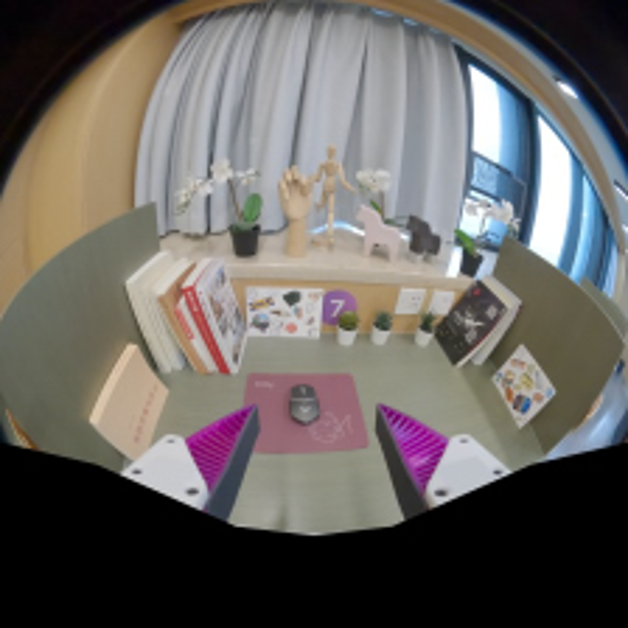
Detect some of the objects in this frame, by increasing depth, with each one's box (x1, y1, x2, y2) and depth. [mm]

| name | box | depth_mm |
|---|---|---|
| book | [90, 345, 168, 460] | 360 |
| book | [151, 258, 216, 373] | 446 |
| book | [177, 297, 219, 373] | 471 |
| maroon mouse pad | [244, 373, 367, 454] | 487 |
| black computer mouse | [289, 384, 320, 423] | 490 |
| book | [126, 252, 174, 373] | 513 |
| book | [193, 258, 247, 373] | 532 |
| wooden hand model | [278, 165, 314, 258] | 584 |
| book | [471, 275, 521, 364] | 587 |
| white potted orchid | [177, 160, 264, 258] | 607 |
| wooden mannequin figure | [311, 146, 356, 247] | 646 |
| book | [435, 280, 507, 367] | 657 |
| white horse figurine | [356, 205, 401, 261] | 682 |
| sticker sheet | [247, 286, 322, 339] | 687 |
| small potted plant | [336, 311, 359, 345] | 691 |
| small potted plant | [454, 230, 482, 278] | 696 |
| small potted plant | [370, 311, 392, 345] | 701 |
| small potted plant | [415, 311, 435, 348] | 705 |

